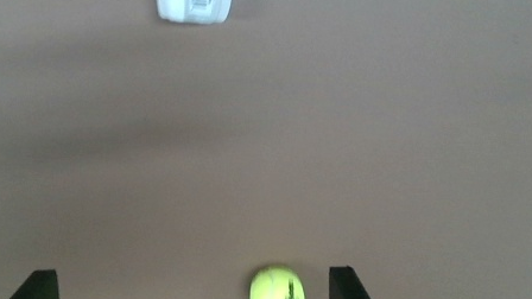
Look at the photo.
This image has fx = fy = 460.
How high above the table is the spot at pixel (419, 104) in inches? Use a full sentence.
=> The spot at pixel (419, 104) is 0.0 inches above the table.
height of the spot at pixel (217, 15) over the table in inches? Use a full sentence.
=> The spot at pixel (217, 15) is 1.9 inches above the table.
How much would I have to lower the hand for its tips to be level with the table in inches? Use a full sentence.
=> The tool tip's height over the table is 14.6 inches.
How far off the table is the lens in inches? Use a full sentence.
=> The lens's height over the table is 20.1 inches.
